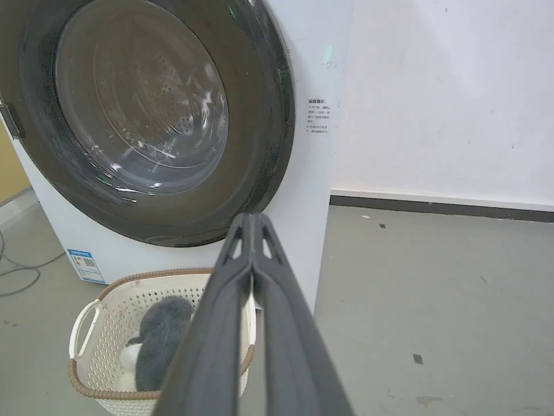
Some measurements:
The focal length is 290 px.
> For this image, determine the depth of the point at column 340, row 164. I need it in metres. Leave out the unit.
0.982
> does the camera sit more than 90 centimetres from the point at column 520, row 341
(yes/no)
No
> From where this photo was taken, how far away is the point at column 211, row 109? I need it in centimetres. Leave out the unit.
46.3
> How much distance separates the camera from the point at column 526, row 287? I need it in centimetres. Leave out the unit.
77.5
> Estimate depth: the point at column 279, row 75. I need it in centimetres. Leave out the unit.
33.8
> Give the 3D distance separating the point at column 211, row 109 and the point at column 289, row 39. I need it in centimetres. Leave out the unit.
17.4
